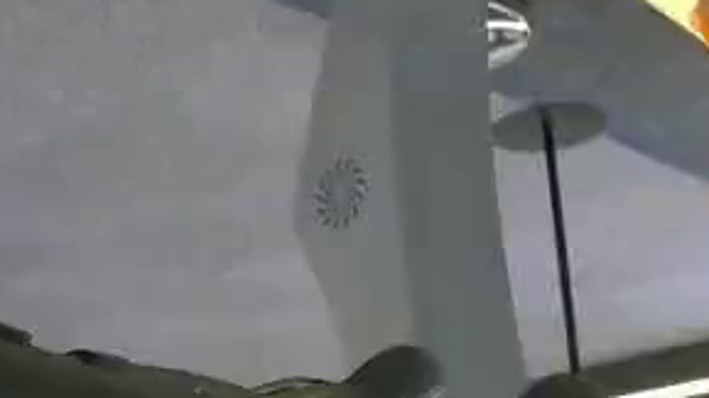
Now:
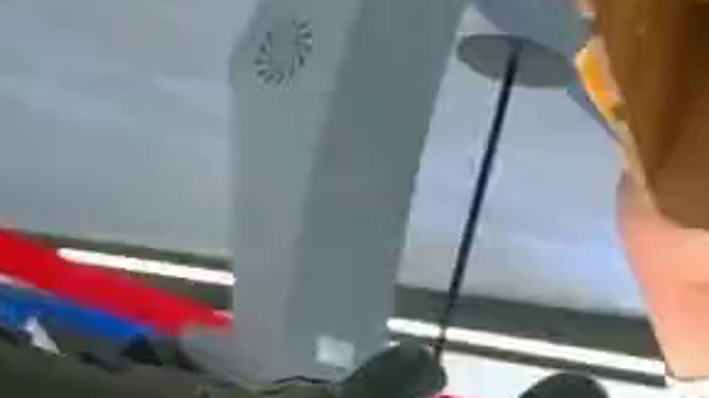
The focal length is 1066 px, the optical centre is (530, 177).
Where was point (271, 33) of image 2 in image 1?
[321, 180]
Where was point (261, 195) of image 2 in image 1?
[371, 332]
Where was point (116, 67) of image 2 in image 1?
[184, 276]
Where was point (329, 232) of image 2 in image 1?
[447, 343]
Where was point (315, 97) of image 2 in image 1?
[386, 222]
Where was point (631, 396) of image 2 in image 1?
out of view
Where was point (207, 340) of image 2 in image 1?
out of view
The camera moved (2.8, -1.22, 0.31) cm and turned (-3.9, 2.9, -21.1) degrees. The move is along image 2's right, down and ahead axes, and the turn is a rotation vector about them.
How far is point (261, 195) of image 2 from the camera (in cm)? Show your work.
In image 1: (371, 332)
Lens distortion: small
Without the rotation = (371, 332) rotated by (3.9, -2.9, 21.1) degrees = (285, 184)
Parallax in x = 285 - 261 = 24 px
Pixels from centre = 285 - 530 = -245 px
Depth = (focal length * move right - pixels from centre * move ahead) / parallax = (1066 * 2.8 - (-245) * 0.31) / 24 = (2984.8 - (-75.95)) / 24 = 3060.75 / 24 = 127.5 cm
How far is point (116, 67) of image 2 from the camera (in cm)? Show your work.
In image 1: (184, 276)
Lens distortion: small
Without the rotation = (184, 276) rotated by (3.9, -2.9, 21.1) degrees = (125, 63)
Parallax in x = 125 - 116 = 9 px, too small to triangulate
Estimated depth ≈ 349.1 cm
